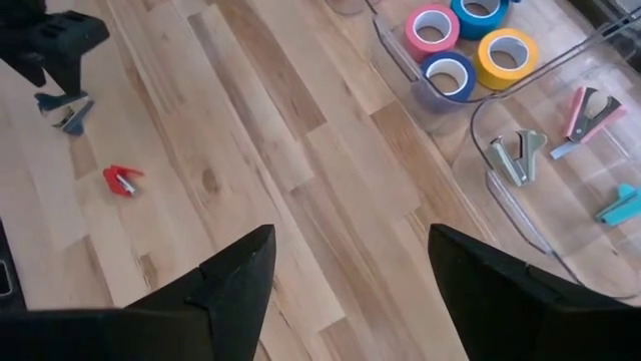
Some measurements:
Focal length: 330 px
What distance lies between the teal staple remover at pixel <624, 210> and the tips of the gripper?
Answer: 33.2 cm.
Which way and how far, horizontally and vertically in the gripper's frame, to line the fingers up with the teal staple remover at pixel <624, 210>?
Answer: Right 27.0 cm, down 7.7 cm.
